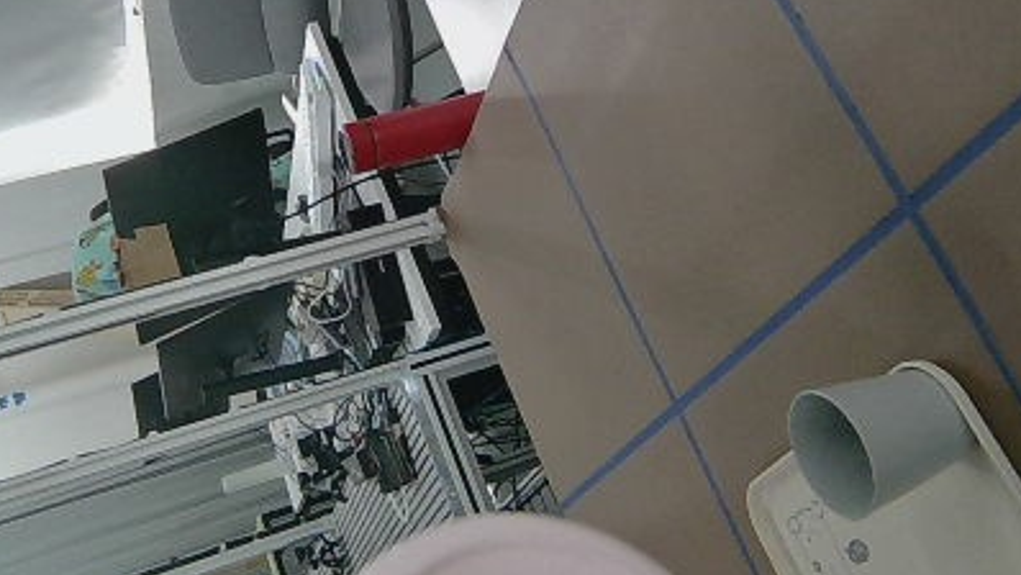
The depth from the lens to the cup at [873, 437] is 66.6 centimeters.
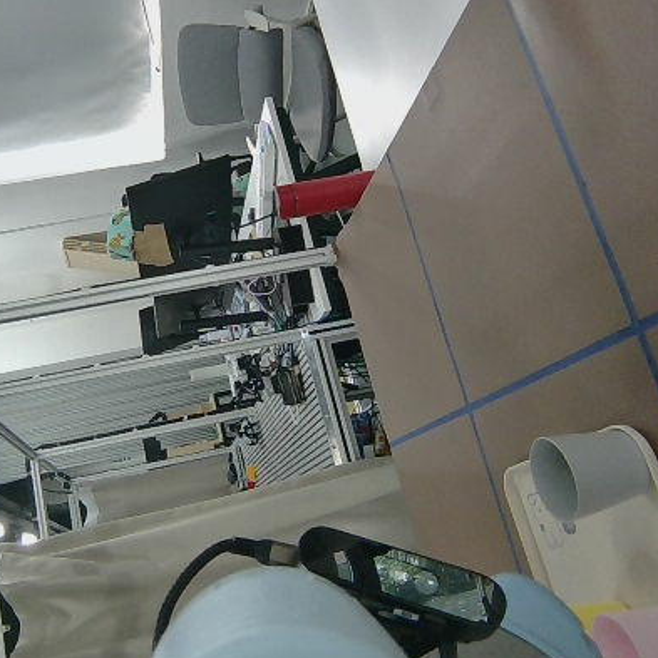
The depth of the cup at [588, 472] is 66.5 centimeters.
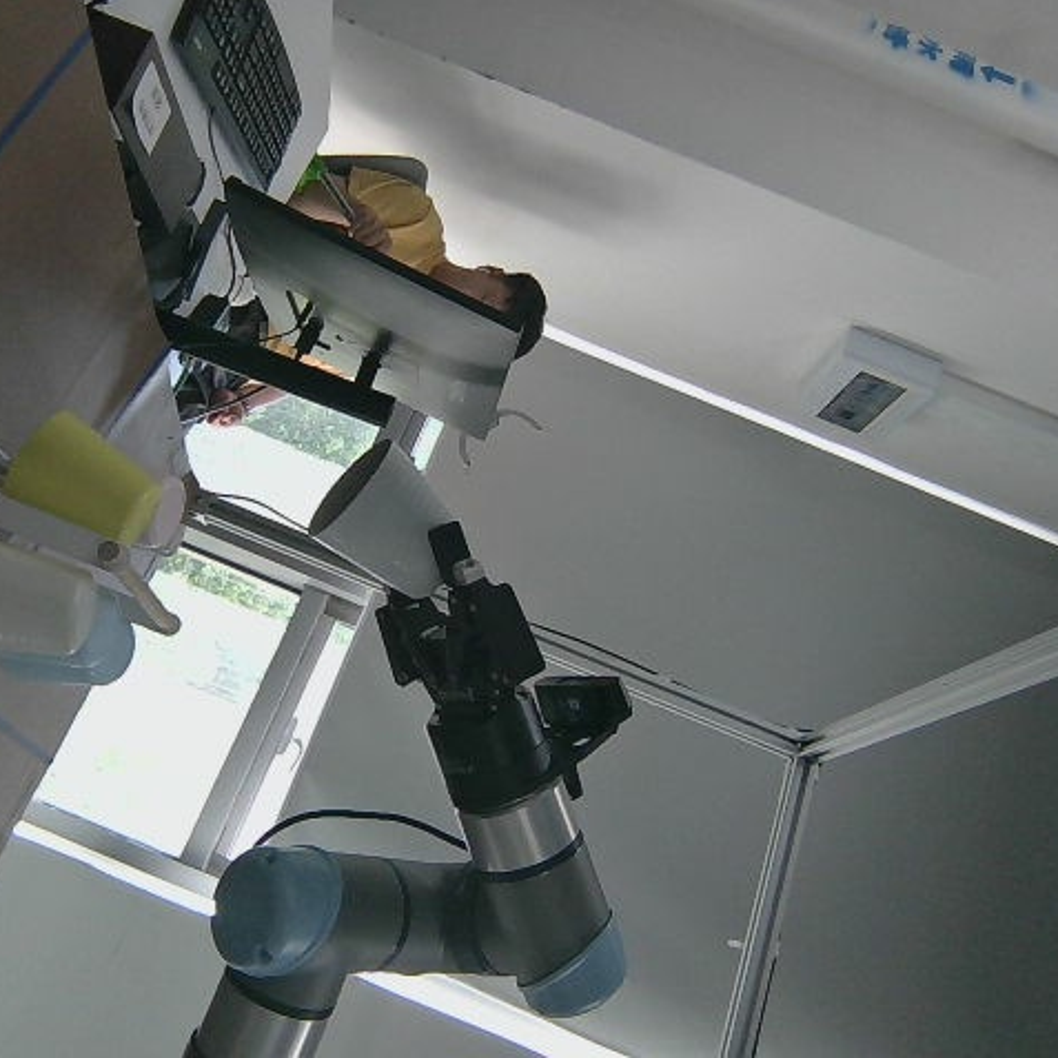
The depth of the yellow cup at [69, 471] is 68.1 centimeters.
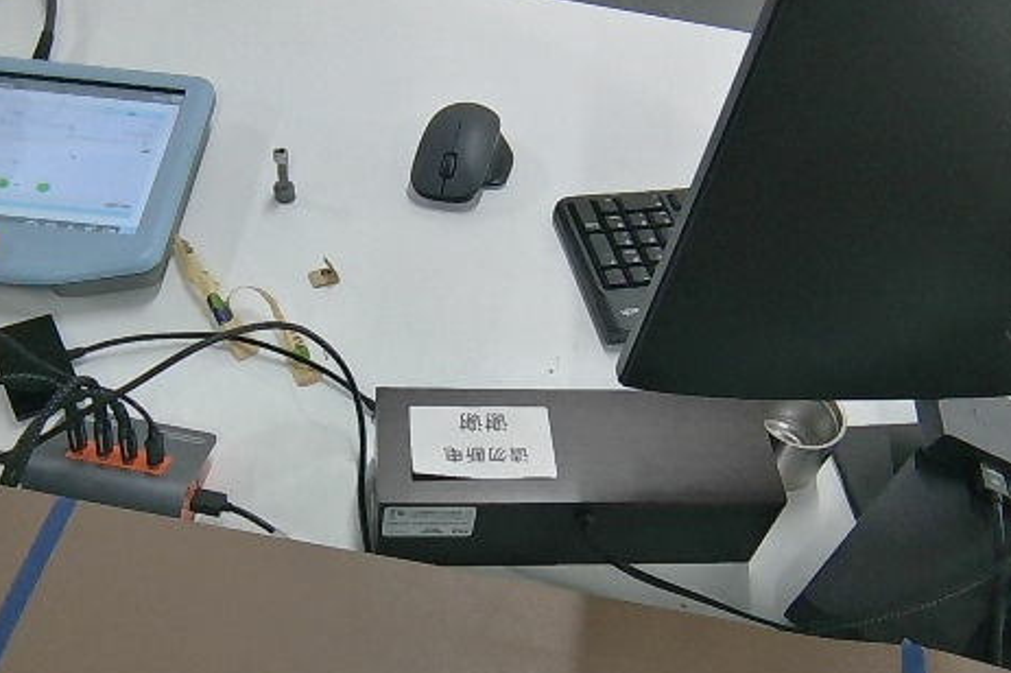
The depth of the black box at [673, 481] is 56.0 centimeters.
